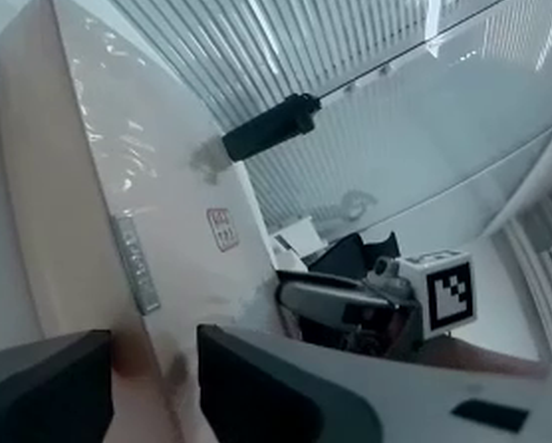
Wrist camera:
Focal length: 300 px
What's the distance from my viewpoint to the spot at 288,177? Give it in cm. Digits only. 101.0
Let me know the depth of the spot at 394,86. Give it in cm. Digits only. 78.5
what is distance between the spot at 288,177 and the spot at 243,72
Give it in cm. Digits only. 45.8
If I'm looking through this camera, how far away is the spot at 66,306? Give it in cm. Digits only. 10.3
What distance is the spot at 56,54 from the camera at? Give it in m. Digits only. 0.091
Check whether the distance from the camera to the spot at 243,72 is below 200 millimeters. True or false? false
